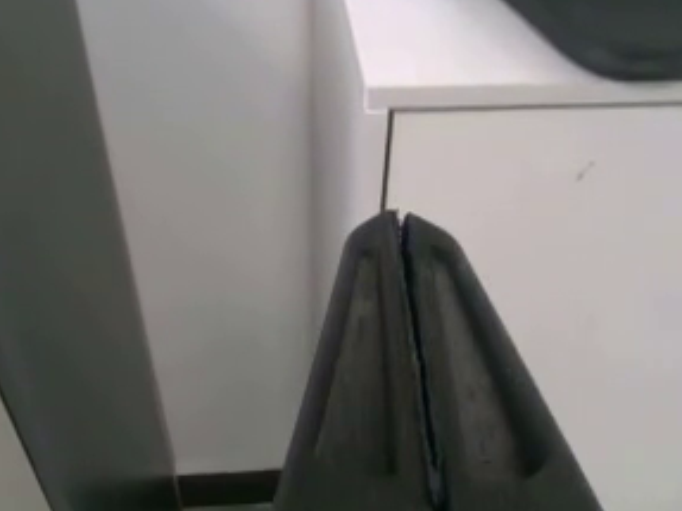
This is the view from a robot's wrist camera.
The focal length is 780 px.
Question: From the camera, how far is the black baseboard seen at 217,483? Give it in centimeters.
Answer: ~92.1 centimeters

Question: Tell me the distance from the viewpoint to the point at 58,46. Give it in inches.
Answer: ~21.4 inches

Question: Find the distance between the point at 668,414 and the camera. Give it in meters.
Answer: ~0.498 meters

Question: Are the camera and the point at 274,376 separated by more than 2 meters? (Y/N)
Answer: N

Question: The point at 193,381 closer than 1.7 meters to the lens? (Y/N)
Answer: Y

